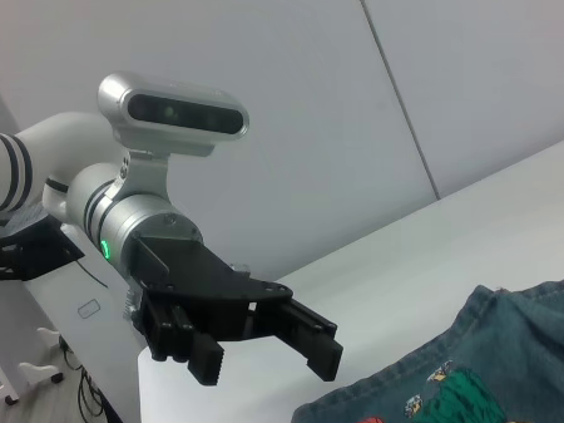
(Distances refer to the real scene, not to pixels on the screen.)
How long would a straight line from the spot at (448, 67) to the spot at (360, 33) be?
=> 108 millimeters
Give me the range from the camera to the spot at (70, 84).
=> 780 millimeters
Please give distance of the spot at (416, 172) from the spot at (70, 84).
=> 393 millimeters
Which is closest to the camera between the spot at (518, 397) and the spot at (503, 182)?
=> the spot at (518, 397)
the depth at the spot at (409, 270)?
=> 724 millimeters
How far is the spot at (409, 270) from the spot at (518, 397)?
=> 281 millimeters
